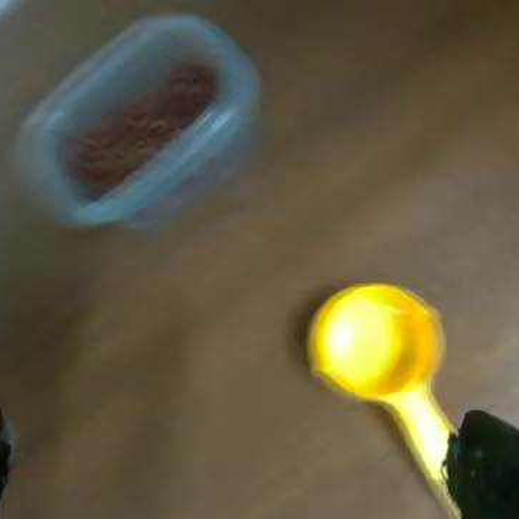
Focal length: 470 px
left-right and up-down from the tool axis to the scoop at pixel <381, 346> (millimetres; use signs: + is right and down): [90, 100]
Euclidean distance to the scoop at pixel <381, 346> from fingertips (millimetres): 219
